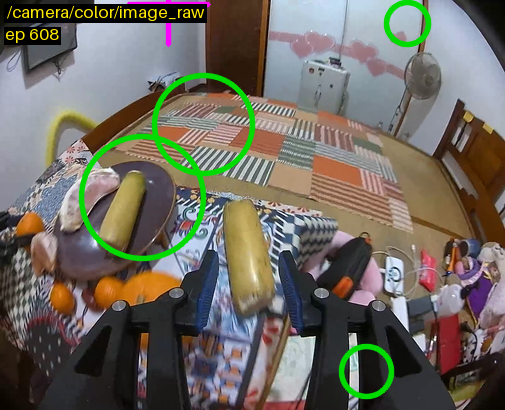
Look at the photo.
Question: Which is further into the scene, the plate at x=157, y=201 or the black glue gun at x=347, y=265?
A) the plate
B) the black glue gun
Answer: B

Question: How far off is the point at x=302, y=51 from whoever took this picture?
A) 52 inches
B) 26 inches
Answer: A

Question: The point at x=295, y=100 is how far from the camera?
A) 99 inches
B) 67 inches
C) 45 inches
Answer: B

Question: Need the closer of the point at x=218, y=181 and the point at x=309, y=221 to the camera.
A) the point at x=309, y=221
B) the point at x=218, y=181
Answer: A

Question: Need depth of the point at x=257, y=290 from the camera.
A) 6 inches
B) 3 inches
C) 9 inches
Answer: A

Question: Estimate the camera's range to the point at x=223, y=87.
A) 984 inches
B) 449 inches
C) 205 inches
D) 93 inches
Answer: D

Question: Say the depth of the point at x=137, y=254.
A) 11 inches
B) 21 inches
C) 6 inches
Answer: C

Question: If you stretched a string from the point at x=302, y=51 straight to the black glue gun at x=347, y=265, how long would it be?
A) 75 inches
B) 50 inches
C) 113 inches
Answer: A

